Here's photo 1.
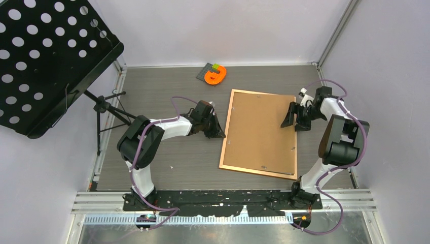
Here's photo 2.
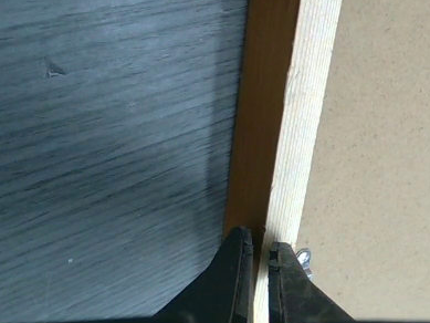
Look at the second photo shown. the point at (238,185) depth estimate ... 0.147 metres
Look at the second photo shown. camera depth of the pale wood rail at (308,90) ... 0.127 metres
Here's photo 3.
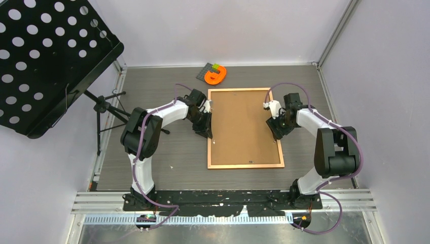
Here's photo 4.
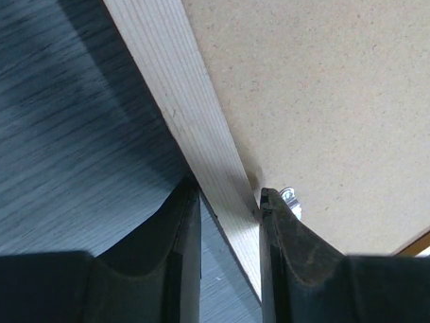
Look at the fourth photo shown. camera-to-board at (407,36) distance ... 0.141 metres
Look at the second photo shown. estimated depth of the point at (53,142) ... 0.118 metres
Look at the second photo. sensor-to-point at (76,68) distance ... 0.114 metres
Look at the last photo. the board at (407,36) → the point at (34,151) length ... 0.130 metres
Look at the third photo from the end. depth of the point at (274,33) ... 0.124 metres
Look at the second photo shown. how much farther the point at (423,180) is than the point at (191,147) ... 0.061 metres
